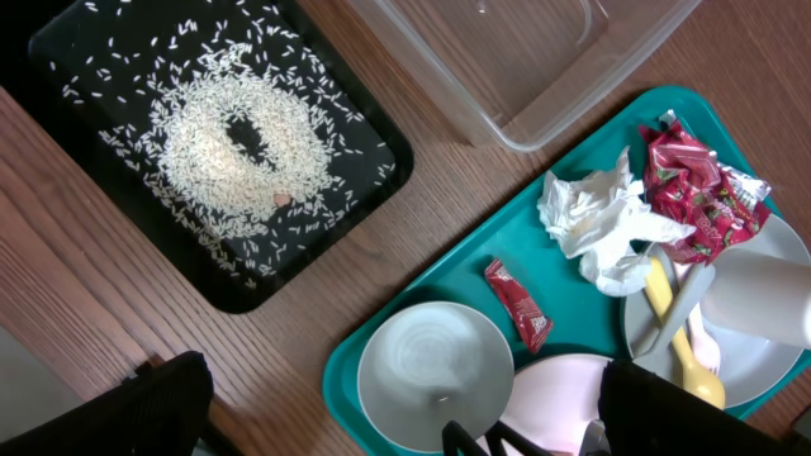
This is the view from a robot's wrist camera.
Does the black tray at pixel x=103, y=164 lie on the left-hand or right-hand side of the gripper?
left
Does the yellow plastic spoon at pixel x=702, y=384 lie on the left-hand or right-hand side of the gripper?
right
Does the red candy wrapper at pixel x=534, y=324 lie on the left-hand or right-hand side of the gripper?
right
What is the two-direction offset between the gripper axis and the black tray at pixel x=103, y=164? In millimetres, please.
232 millimetres to the left and 21 millimetres down
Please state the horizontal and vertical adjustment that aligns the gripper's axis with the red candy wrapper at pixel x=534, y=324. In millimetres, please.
108 millimetres to the right and 154 millimetres down
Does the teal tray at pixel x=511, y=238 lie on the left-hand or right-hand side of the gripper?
right
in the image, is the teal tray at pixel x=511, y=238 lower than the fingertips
no
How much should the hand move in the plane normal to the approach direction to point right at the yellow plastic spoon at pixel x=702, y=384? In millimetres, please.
262 millimetres to the right and 209 millimetres down
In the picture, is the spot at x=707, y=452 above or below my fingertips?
below
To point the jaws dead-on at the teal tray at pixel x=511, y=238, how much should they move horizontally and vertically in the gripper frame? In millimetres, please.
90 millimetres to the right and 92 millimetres down
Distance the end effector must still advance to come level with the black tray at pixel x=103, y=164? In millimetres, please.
approx. 231 millimetres
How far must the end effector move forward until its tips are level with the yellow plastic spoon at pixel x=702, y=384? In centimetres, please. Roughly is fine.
approx. 19 centimetres
